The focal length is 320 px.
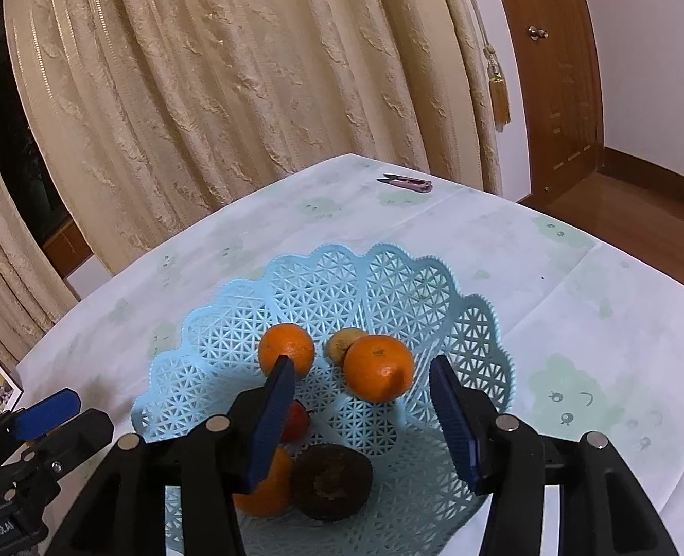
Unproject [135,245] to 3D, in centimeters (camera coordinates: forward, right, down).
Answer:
(67.7, -52.7, -8.3)

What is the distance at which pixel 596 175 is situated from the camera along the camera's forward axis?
1.55m

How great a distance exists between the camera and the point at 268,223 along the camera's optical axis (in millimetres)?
443

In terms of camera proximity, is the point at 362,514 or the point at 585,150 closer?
the point at 362,514

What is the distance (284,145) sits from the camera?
669 mm

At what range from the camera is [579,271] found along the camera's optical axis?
19.3 centimetres

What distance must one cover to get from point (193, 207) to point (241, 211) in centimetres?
31.4

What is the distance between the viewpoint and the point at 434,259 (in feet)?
0.57

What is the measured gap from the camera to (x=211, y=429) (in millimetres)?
73

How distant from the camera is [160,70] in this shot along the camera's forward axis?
1.498 ft

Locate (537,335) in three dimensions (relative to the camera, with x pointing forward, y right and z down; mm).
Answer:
(171, 123, 36)

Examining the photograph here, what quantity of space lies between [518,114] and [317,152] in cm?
92.9

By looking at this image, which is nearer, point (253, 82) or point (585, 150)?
point (253, 82)

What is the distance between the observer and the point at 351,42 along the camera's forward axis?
642mm

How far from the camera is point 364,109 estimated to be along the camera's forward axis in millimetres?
743

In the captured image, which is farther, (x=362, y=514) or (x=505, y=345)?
(x=505, y=345)

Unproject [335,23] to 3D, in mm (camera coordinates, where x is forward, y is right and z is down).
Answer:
(595, -26, -627)

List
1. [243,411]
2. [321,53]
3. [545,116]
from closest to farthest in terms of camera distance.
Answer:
[243,411], [321,53], [545,116]

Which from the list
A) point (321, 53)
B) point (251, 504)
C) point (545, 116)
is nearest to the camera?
point (251, 504)

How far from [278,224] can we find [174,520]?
37.5 cm

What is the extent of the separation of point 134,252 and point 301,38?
68.2cm

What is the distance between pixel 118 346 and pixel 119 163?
44.5cm

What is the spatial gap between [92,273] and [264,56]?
0.73 meters
